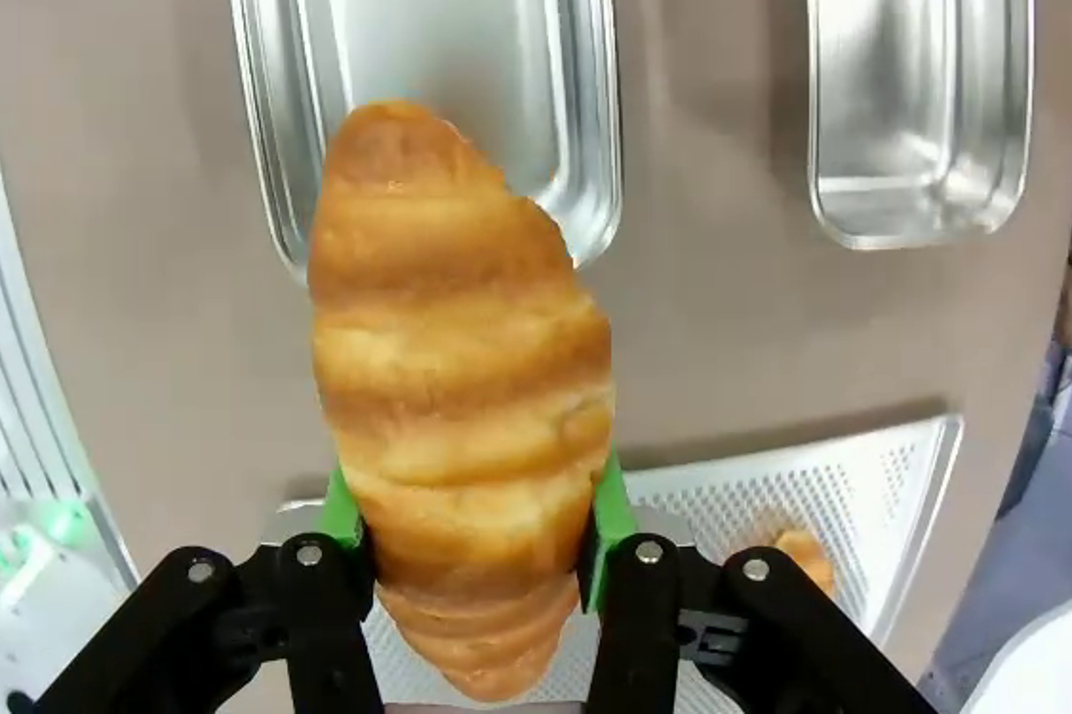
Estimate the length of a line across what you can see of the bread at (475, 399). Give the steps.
Real span ≈ 4.9 cm
Edge pixels: (324, 408), (611, 391)
Apparent span = √((611 - 324)² + (408 - 391)²) = 288 px
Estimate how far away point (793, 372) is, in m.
0.33
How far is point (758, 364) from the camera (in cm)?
33.0
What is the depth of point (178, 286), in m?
0.31
